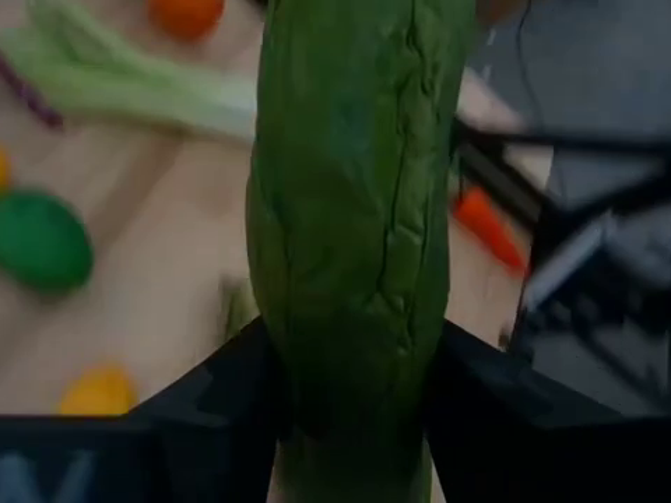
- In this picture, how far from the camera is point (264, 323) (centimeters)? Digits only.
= 9.2
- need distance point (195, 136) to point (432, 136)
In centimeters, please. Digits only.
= 41.8
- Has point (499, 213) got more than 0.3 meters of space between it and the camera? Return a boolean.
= true
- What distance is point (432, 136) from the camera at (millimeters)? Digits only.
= 72
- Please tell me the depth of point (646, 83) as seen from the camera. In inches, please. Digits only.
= 124.5
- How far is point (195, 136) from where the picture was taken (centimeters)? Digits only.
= 44.7
